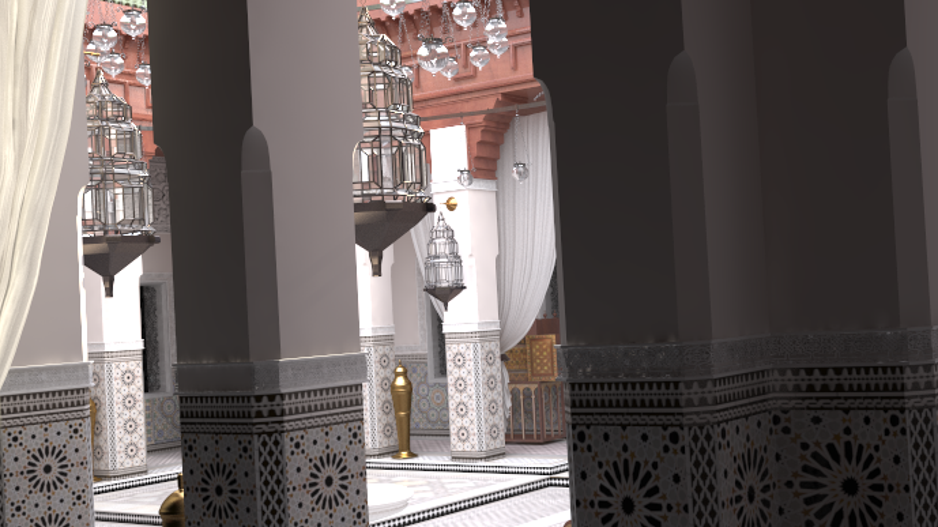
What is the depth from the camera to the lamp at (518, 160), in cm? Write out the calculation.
Opposite edges: (519, 113), (521, 182)
True size across the line of sight ≈ 32.3 cm
Size in the image = √((521 − 519)² + (182 − 113)²) = 69 px
Focal length ≈ 1210 px
Depth = focal length × true size ÷ size in the image = 1210 × 32.3 ÷ 69 = 566.4 cm
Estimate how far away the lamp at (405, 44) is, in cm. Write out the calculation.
Opposite edges: (401, 15), (412, 80)
True size across the line of sight ≈ 27.6 cm
Size in the image = √((412 − 401)² + (80 − 15)²) = 66 px
Depth = focal length × true size ÷ size in the image = 1210 × 27.6 ÷ 66 = 506.0 cm
